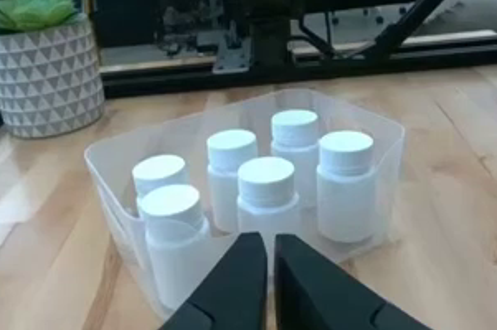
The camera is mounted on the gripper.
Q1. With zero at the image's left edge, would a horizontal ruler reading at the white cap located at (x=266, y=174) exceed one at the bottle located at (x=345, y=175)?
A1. no

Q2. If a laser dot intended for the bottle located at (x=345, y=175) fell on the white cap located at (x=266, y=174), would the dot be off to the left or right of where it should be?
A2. left

